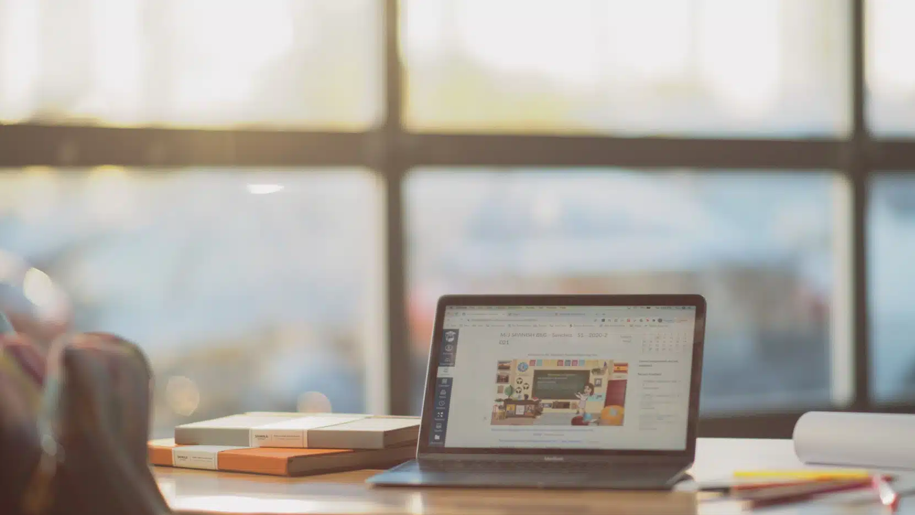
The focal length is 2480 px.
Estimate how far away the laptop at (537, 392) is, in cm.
260.2
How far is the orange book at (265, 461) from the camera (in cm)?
262.3
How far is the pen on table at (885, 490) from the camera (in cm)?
240.1
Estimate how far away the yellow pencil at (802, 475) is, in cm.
246.7
